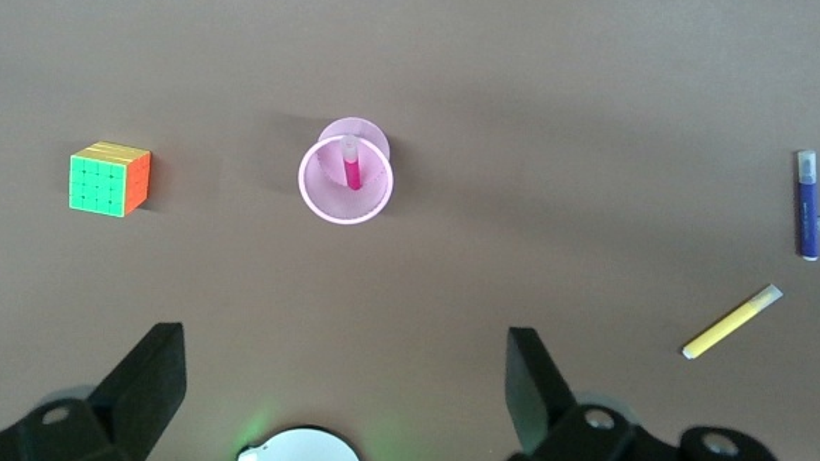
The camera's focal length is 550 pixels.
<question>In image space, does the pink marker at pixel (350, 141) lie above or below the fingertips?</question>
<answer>above</answer>
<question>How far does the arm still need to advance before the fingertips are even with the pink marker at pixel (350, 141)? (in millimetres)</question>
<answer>347</answer>
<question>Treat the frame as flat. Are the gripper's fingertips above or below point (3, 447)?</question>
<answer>above</answer>
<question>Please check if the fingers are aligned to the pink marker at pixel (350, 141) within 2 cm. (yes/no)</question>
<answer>no</answer>
